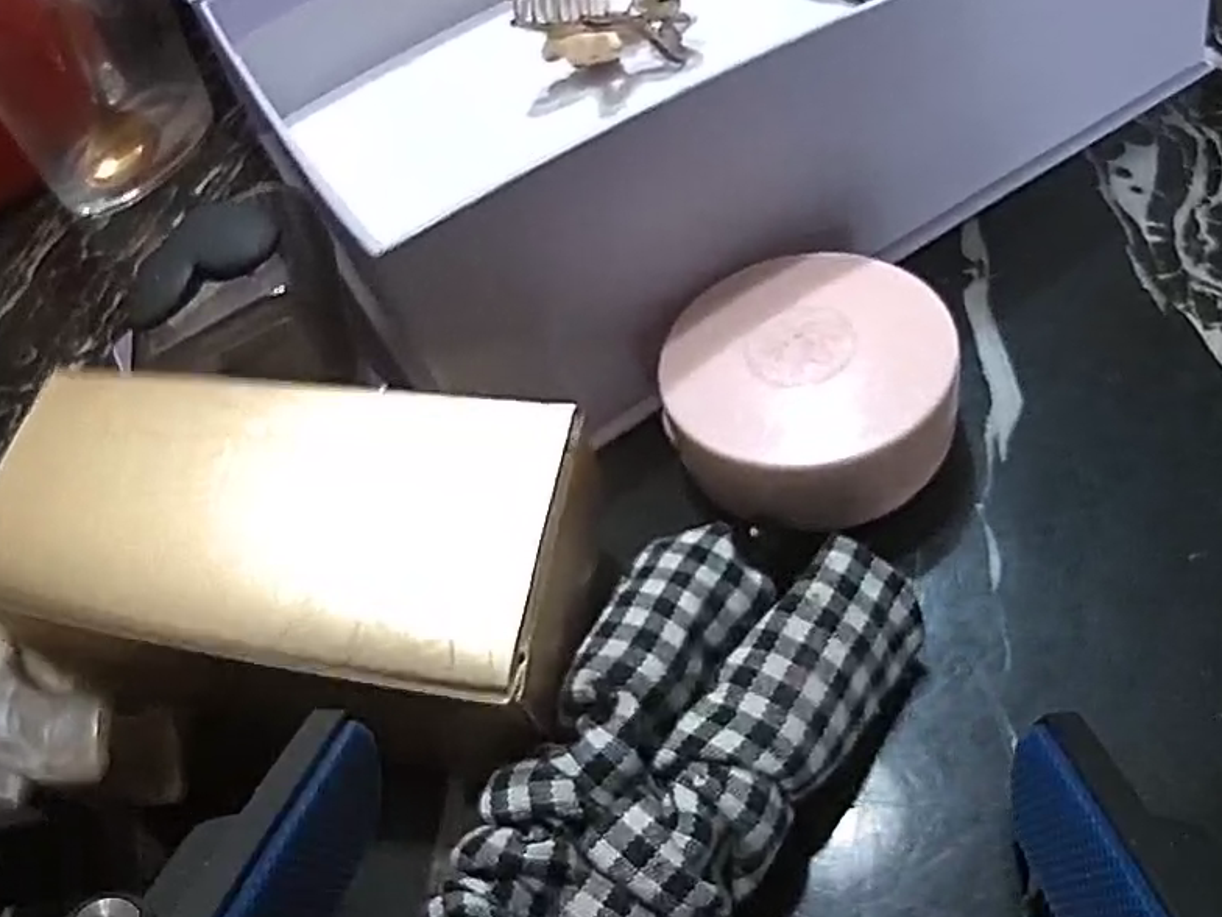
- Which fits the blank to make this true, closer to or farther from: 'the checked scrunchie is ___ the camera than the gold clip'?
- closer to
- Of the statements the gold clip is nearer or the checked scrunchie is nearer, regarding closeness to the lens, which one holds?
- the checked scrunchie is nearer
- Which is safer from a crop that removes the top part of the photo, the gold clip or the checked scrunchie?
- the checked scrunchie
